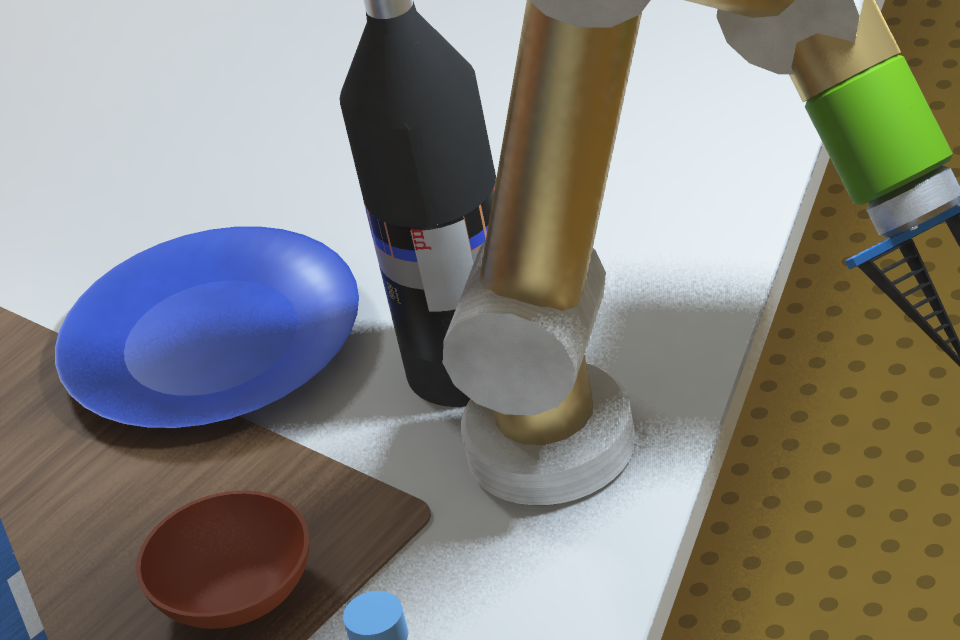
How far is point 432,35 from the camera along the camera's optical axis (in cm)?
160.7

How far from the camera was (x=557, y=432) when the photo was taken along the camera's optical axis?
5.411 ft

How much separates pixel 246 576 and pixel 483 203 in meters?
0.283

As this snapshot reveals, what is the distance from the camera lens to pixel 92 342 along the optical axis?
6.062 feet

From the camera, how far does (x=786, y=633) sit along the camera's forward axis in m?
2.694

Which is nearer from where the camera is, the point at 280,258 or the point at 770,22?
the point at 770,22

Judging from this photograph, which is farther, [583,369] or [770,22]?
[583,369]

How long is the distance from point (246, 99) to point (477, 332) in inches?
22.22

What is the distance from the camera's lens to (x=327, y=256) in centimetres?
187.2

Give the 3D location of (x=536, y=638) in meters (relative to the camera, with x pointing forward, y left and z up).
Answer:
(1.573, -0.034, -0.194)

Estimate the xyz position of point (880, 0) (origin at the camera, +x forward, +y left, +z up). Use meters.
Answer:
(2.070, -0.321, 0.256)

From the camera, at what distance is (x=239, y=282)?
1886mm

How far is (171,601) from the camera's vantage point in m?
1.630

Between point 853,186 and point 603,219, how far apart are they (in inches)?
14.37

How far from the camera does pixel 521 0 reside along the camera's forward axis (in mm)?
2129

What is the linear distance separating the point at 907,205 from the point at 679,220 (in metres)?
0.355

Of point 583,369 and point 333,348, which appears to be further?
point 333,348
